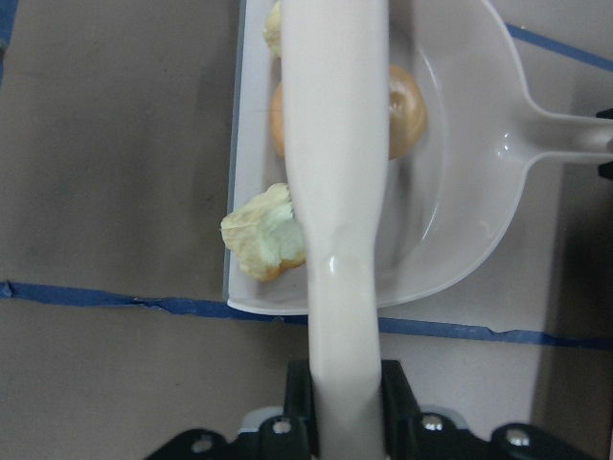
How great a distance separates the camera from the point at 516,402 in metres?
0.335

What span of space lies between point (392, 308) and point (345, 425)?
0.178m

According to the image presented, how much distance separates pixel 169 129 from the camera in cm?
26.7

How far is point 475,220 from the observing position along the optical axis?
0.294m

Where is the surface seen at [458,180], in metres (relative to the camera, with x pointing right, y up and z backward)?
(0.107, 0.037, -0.317)

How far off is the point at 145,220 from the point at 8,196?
71 mm

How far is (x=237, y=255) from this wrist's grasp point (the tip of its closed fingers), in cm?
10.8

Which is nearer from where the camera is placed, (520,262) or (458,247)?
(458,247)

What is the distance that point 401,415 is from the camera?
0.403 ft

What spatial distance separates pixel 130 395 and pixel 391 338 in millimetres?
168

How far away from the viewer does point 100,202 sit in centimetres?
25.4

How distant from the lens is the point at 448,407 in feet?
1.038

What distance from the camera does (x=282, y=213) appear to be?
9.44 inches

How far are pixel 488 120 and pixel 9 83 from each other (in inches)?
11.61

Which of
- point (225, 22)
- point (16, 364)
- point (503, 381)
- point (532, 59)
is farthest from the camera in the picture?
point (532, 59)

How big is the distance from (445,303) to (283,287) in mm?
126

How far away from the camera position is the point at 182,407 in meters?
0.262

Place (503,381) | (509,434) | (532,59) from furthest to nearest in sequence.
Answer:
(532,59), (503,381), (509,434)

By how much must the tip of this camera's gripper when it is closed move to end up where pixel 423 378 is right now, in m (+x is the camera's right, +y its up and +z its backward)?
(0.068, -0.045, -0.151)

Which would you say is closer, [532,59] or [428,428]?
[428,428]

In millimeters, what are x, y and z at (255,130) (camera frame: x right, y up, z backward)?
(-34, 64, -281)

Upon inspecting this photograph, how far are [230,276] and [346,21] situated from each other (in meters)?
0.166

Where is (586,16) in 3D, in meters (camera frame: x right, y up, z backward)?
(0.239, 0.185, -0.379)

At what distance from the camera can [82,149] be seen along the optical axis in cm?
25.2

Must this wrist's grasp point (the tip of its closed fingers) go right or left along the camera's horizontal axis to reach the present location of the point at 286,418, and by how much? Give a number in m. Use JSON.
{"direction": "left", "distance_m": 0.018}

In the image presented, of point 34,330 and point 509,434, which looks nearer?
point 509,434

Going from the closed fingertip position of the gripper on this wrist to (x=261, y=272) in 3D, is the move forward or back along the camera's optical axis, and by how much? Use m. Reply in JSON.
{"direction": "forward", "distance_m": 0.084}
